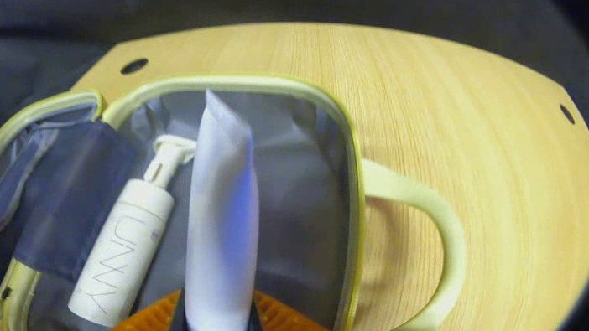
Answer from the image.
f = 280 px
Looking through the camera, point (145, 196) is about 0.18 m away.
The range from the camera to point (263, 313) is 0.11 m.
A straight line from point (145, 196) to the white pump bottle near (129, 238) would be 0.04 m long.
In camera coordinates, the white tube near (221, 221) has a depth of 0.10 m.
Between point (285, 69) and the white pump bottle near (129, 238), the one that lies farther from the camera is point (285, 69).
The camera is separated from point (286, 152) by 0.23 m.
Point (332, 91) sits 0.31 m from the camera.
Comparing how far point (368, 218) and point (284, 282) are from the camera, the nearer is point (284, 282).
